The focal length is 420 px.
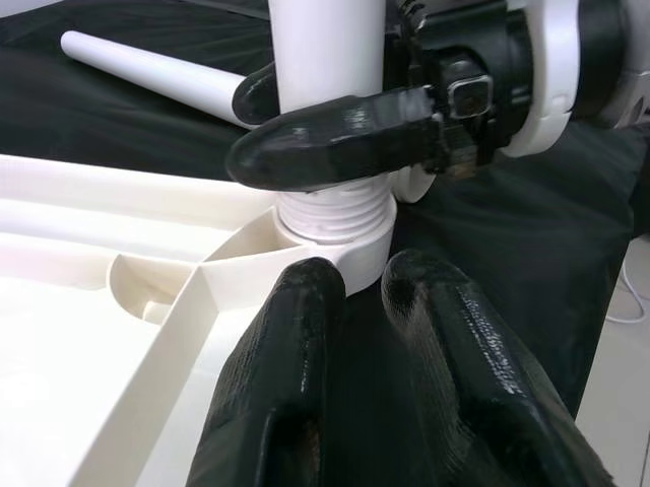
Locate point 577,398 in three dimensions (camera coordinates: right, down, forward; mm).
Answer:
(100, 62, 164)

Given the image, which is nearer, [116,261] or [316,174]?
[316,174]

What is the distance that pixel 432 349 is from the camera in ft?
0.229

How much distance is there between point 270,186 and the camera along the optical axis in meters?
0.137

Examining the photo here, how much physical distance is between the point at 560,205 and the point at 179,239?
0.211 metres

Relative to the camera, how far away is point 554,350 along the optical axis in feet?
0.575

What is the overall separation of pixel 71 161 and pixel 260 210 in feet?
0.482

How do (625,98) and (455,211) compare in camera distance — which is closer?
(625,98)

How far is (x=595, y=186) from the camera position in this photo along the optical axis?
0.819ft

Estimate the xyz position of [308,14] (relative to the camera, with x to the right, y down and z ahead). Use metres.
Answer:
(-0.006, -0.067, 0.120)

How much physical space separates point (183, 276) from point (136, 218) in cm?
6.7

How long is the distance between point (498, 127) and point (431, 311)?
85 millimetres

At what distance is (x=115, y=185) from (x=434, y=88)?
161mm

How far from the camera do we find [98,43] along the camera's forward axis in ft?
1.086

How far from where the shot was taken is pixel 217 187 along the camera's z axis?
0.626ft

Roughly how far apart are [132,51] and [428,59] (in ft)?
0.916

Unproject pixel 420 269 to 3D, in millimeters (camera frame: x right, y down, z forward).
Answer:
(19, 5, 84)

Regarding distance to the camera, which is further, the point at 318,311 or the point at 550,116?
the point at 550,116

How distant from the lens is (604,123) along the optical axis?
0.140 meters

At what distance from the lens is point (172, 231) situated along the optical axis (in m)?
0.205

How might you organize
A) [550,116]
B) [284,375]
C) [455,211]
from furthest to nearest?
[455,211] → [550,116] → [284,375]

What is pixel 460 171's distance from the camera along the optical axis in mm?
135

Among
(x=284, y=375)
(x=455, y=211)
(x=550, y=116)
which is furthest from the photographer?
(x=455, y=211)
